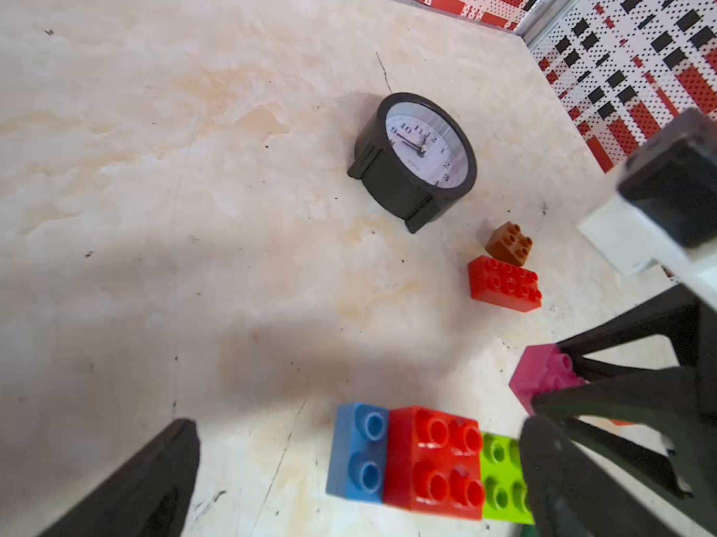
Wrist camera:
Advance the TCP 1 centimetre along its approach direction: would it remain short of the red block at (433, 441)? yes
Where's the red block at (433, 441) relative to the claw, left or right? right
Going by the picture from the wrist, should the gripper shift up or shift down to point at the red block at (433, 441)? down
